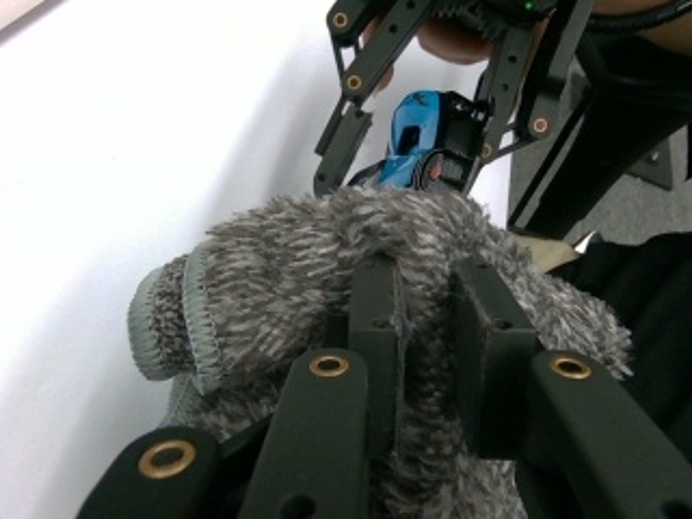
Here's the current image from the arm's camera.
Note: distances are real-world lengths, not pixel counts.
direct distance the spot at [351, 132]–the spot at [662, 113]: 367 mm
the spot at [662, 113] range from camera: 397 mm
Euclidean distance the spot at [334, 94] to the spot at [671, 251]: 326 mm
